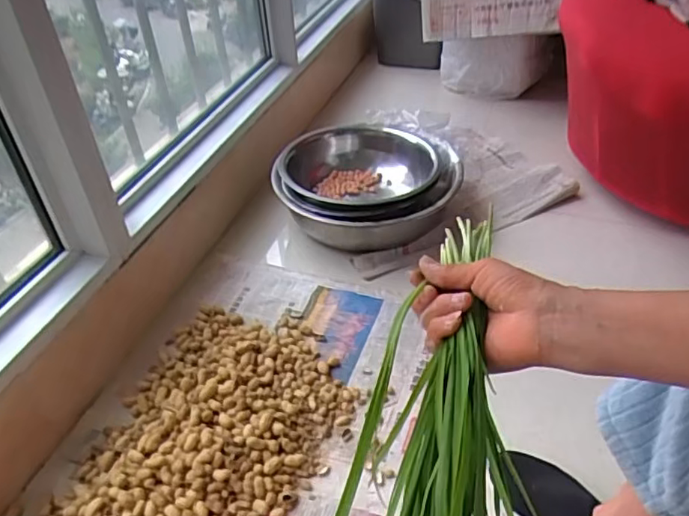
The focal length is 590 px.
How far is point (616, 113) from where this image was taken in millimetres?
1157

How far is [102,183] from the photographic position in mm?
881

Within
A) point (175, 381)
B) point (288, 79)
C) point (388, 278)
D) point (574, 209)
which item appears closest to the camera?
point (175, 381)

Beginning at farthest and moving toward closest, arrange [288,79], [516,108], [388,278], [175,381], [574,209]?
[516,108] > [288,79] > [574,209] > [388,278] > [175,381]

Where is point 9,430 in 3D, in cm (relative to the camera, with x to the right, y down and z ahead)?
(-43.8, 22.7, 79.6)

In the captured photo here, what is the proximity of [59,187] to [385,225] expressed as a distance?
0.520 meters

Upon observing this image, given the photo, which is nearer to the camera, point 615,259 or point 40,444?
point 40,444

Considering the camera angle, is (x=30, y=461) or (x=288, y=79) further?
(x=288, y=79)

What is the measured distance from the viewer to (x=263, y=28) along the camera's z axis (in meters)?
1.355

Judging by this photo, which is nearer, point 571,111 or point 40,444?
point 40,444

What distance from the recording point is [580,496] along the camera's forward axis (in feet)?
2.342

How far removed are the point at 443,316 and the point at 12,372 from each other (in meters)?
0.646

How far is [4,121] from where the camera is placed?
2.536 feet

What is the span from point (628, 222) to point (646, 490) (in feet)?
2.664

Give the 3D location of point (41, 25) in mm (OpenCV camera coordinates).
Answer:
(-366, -283, 733)

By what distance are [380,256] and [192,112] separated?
0.527 m

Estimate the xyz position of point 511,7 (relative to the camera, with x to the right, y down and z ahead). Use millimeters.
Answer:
(442, -662, 1521)

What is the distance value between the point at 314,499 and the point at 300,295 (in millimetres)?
400

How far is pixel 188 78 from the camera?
49.74 inches

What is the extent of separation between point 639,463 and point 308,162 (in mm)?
926

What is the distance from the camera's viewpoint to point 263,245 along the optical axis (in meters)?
1.642

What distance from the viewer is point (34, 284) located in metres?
0.873

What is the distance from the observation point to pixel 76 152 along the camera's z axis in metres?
0.831
